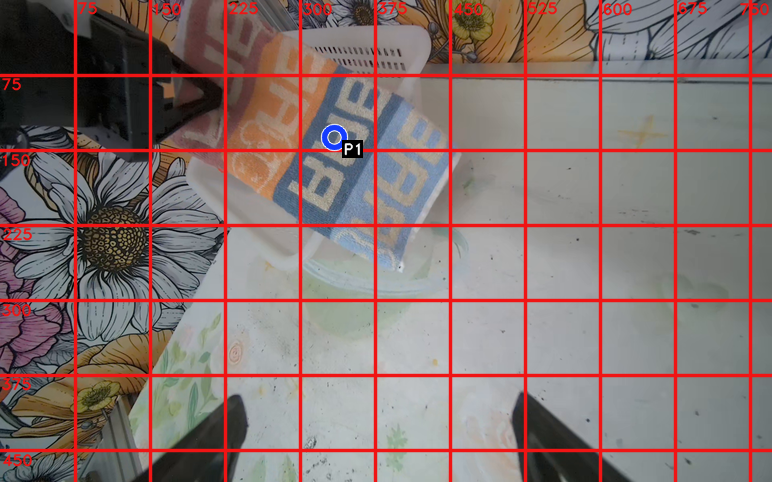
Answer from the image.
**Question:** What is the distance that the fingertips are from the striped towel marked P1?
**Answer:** 21.3 cm

